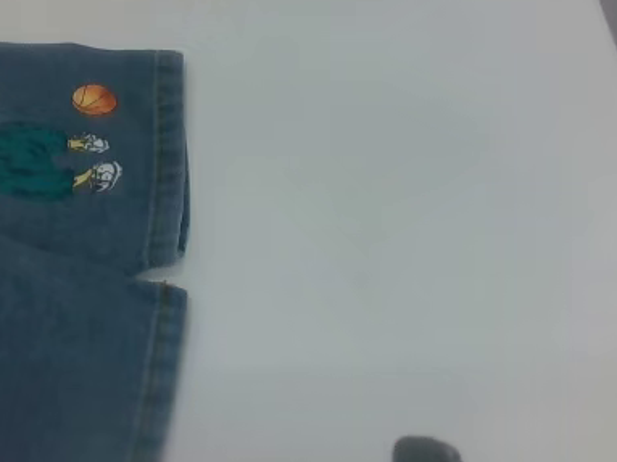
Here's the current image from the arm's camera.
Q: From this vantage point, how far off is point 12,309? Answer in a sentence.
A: The z-distance from the camera to point 12,309 is 0.521 m.
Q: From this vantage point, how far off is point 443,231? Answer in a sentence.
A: The z-distance from the camera to point 443,231 is 0.567 m.
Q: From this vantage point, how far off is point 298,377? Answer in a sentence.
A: The z-distance from the camera to point 298,377 is 0.502 m.
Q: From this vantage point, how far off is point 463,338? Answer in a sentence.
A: The z-distance from the camera to point 463,338 is 0.520 m.
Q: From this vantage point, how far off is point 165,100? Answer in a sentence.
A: The z-distance from the camera to point 165,100 is 0.635 m.
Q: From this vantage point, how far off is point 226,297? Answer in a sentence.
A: The z-distance from the camera to point 226,297 is 0.534 m.
